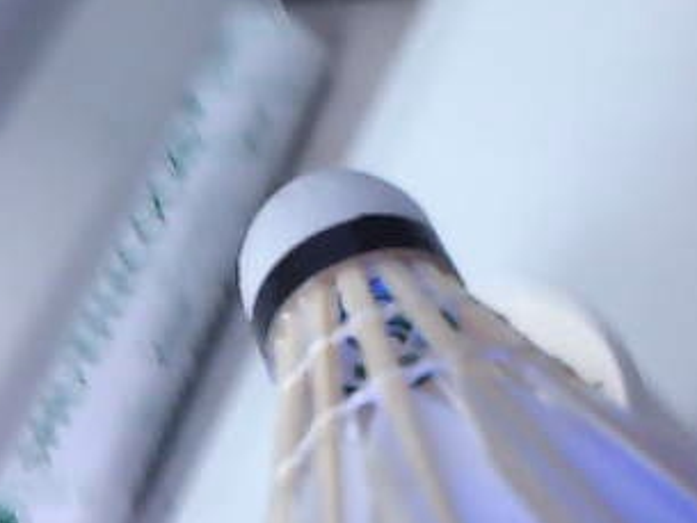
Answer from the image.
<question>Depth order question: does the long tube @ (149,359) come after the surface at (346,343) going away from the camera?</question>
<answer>Yes</answer>
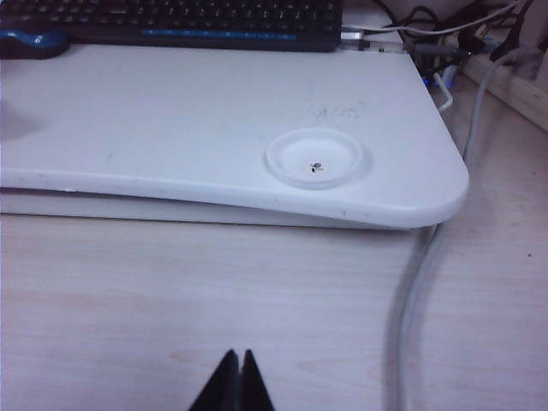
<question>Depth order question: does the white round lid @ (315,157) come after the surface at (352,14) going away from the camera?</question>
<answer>No</answer>
